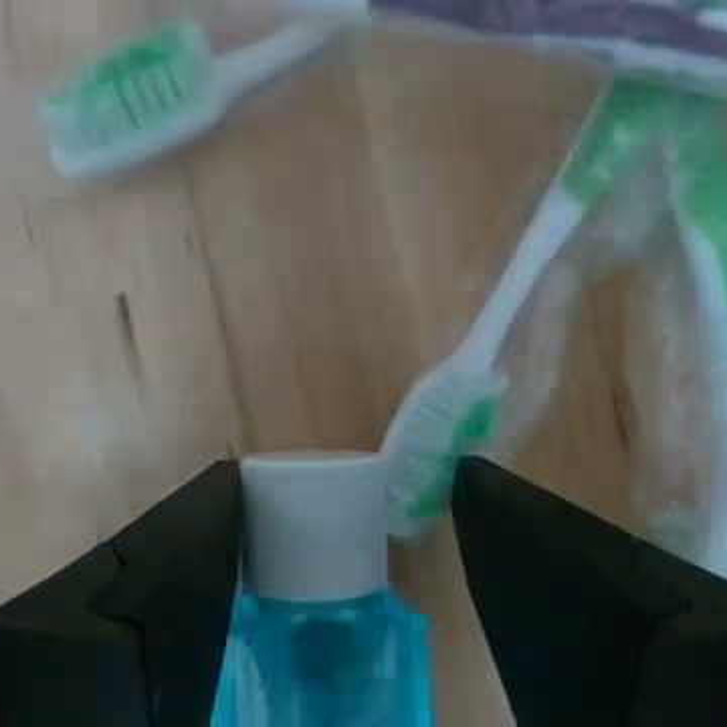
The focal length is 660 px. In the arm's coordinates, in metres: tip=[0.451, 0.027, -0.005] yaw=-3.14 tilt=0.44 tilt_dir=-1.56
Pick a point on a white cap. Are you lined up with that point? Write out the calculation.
White cap: at (316, 491)
Going straight down, the gripper lands at: (355, 483)
Offset right in the picture: about -0.007 m
Offset up in the picture: about 0.000 m
Picture right, in the arm's axes = (cos(yaw), sin(yaw)) = (cos(-3.14), sin(-3.14)) = (-1.000, -0.002)
Picture up, in the arm's axes = (-sin(yaw), cos(yaw)) = (0.002, -1.000)
Move = offset right * picture right + offset up * picture up = -0.007 * (-1.000, -0.002) + 0.000 * (0.002, -1.000) = (0.007, 0.000) m
Goal = tip + move = (0.451, 0.027) + (0.007, 0.000) = (0.458, 0.027) m
Distance to move = sqrt(0.007^2 + 0.000^2) = 0.007 m
Lined up (within 0.02 m)? 0.007 < 0.02, so yes
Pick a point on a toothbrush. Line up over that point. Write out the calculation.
Toothbrush: at (158, 89)
Going straight down, the gripper lands at: (355, 483)
Offset right in the picture: about -0.034 m
Offset up in the picture: about 0.068 m
Picture right, in the arm's axes = (cos(yaw), sin(yaw)) = (cos(-3.14), sin(-3.14)) = (-1.000, -0.002)
Picture up, in the arm's axes = (-sin(yaw), cos(yaw)) = (0.002, -1.000)
Move = offset right * picture right + offset up * picture up = -0.034 * (-1.000, -0.002) + 0.068 * (0.002, -1.000) = (0.034, -0.068) m
Goal = tip + move = (0.451, 0.027) + (0.034, -0.068) = (0.485, -0.041) m
Distance to move = sqrt(0.034^2 + (-0.068)^2) = 0.076 m
Lined up before the move (within 0.02 m)? 0.076 >= 0.02, so no
